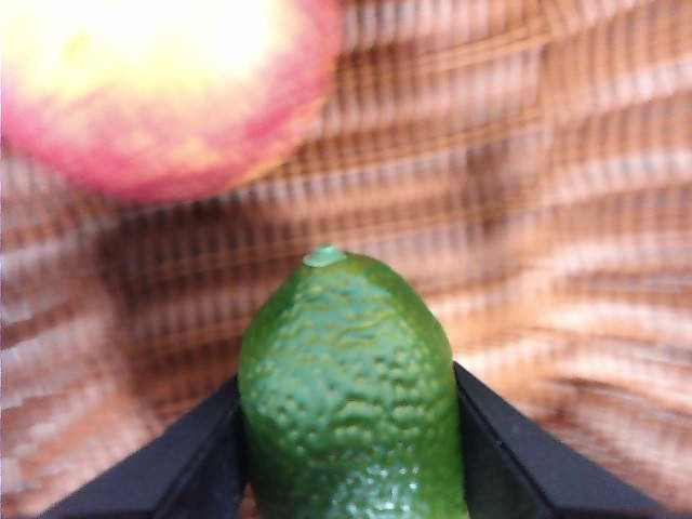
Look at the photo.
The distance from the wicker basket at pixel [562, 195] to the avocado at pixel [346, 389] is 96 mm.
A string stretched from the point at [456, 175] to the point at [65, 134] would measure 106 mm.
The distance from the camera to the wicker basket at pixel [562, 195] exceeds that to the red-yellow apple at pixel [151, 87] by 67 mm.
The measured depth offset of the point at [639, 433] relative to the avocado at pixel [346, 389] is 52 mm.
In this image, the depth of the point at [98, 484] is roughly 74 mm.
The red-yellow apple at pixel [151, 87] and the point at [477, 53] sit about 102 mm from each other.
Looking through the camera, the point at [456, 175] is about 152 mm away.
